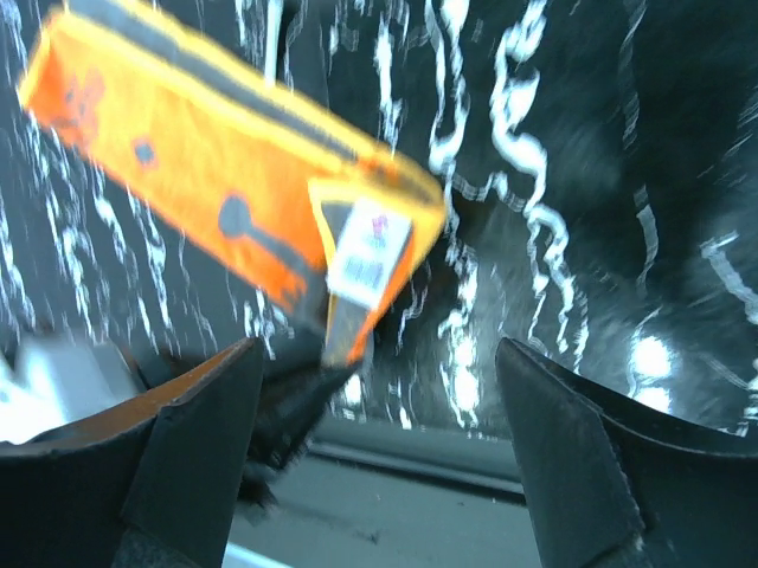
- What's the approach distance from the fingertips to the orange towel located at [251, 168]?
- 203 millimeters
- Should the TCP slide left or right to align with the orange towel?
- left
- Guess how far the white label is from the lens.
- 234 millimeters
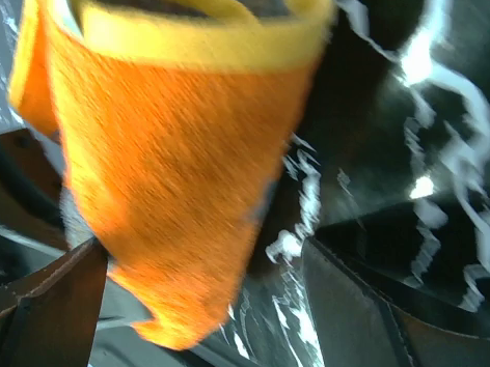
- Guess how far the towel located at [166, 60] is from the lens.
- 79 millimeters
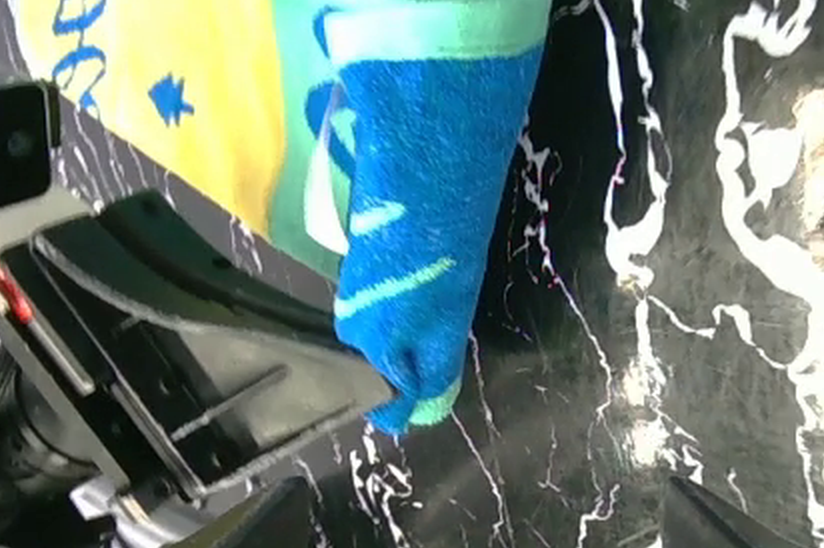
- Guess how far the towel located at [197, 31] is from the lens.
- 325 millimeters
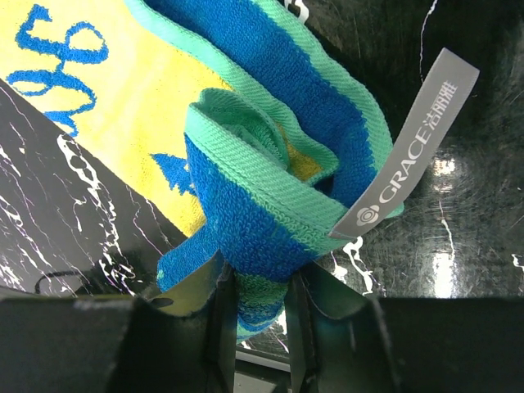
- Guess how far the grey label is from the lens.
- 86 millimeters
